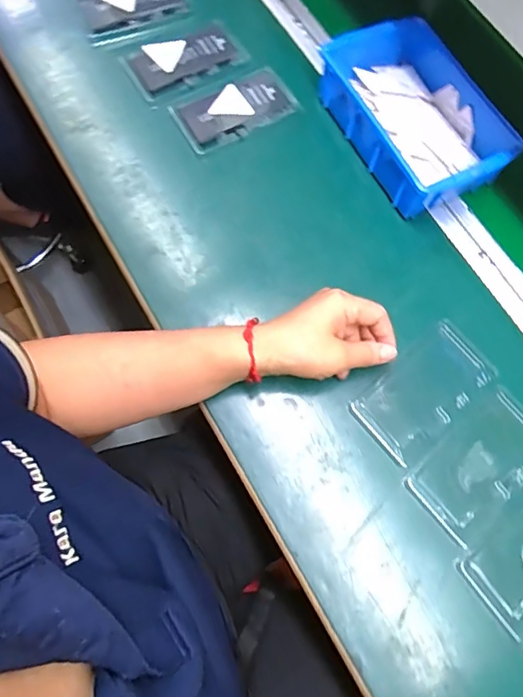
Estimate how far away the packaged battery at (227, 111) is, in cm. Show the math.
Endpoints: (185, 133), (284, 86)
Physical span: about 12.1 cm
Span in the image = sqrt((284 - 185)^2 + (133 - 86)^2) = 110 px
Focal length: about 510 px
Distance = focal length * physical span / span in the image = 510 * 12.1 / 110 = 56.1 cm
